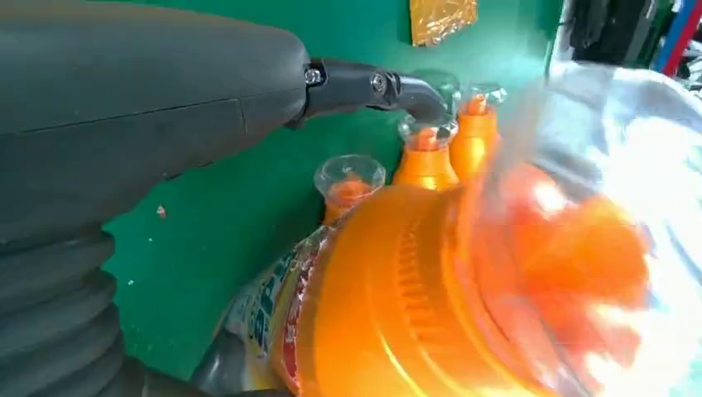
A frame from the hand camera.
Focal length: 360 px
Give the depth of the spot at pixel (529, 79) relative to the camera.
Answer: 0.638 m
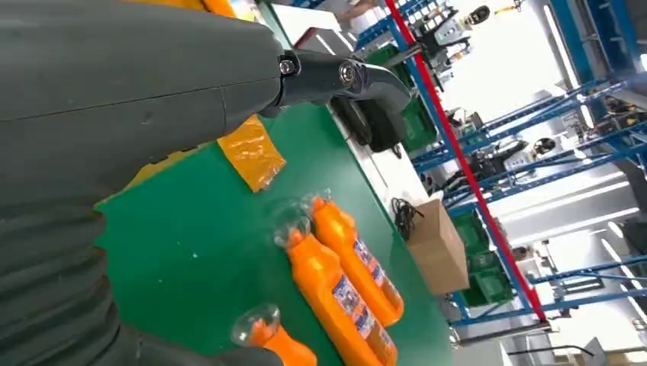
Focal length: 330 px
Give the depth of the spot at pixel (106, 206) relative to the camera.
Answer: 0.325 m
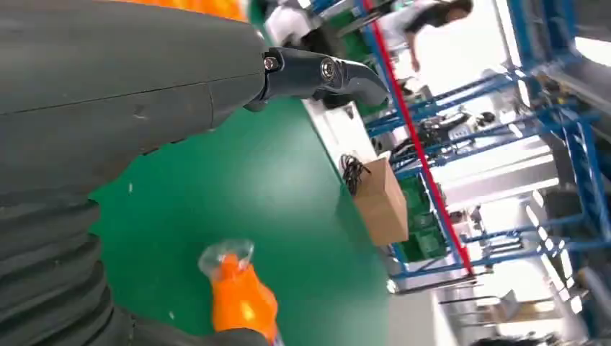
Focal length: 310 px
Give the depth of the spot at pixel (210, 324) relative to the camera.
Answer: 0.385 m
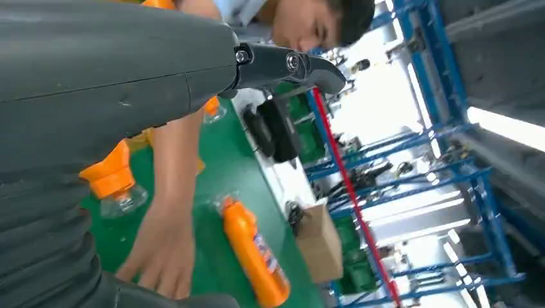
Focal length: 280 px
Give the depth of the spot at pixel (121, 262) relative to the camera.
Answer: 0.379 m
